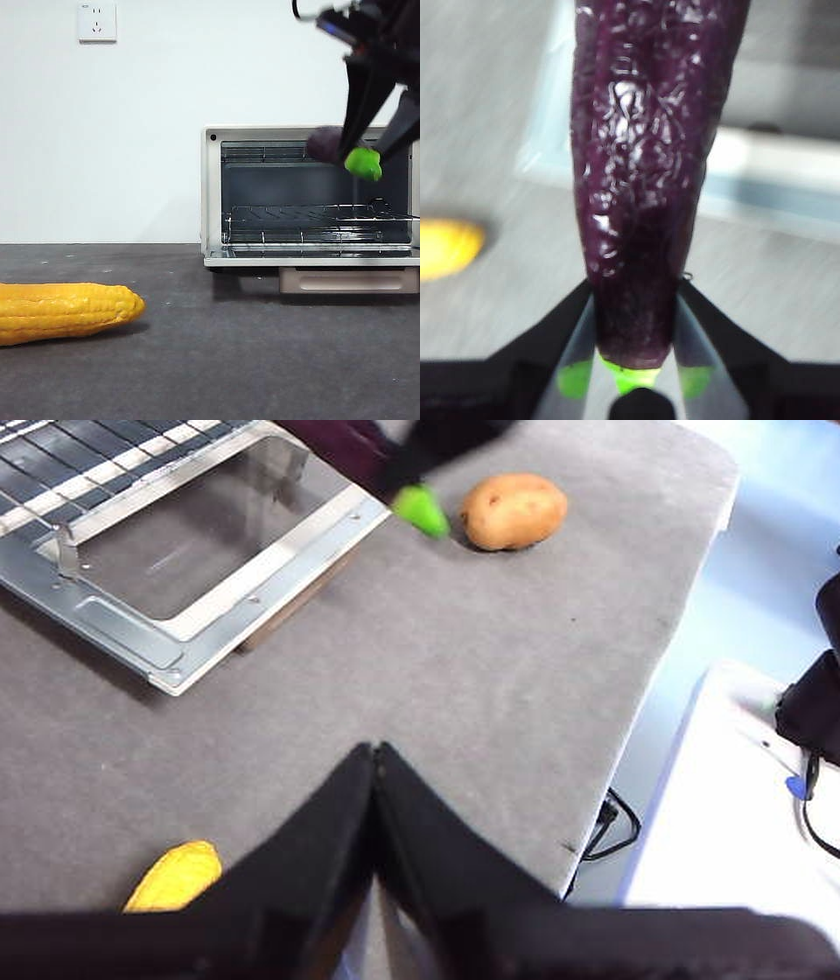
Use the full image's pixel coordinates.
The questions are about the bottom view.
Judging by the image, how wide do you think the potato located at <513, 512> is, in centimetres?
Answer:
approx. 6.3cm
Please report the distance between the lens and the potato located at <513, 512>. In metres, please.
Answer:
approx. 0.588m
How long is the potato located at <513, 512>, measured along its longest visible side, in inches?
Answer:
approx. 3.6in
